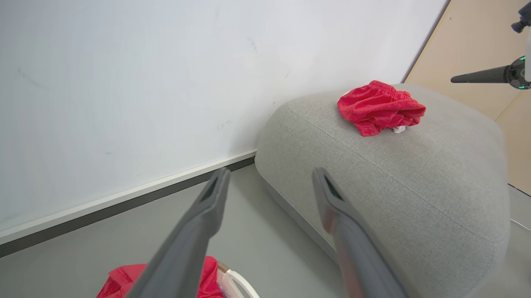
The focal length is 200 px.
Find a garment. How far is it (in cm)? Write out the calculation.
Pixel: (378, 108)
Endpoints: (375, 80), (387, 128)
Apparent size = √((387 − 375)² + (128 − 80)²) = 49 px
True size ≈ 10.8 cm
Distance from the camera = focal length × true size / apparent size = 200 × 10.8 / 49 = 44.1 cm
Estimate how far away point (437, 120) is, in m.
0.554
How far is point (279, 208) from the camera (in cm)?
67.5
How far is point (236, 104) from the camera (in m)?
0.592
